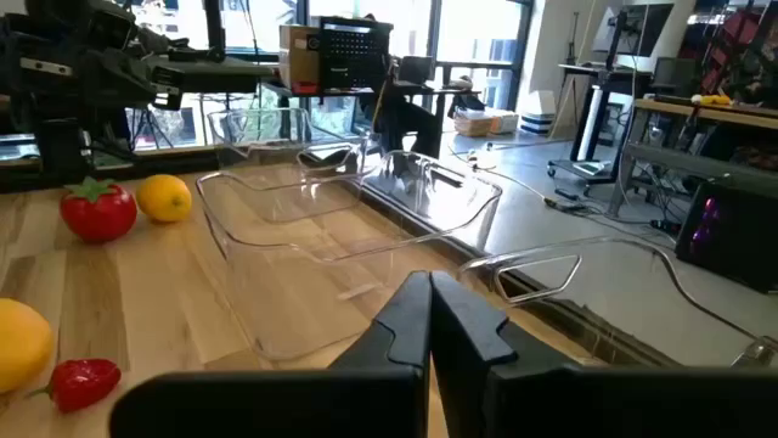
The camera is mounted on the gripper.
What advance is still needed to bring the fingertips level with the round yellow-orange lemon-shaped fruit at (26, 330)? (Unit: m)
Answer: 0.121
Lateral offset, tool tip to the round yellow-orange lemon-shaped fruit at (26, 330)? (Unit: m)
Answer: 0.255 to the left
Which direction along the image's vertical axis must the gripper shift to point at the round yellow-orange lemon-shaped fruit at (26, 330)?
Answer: down
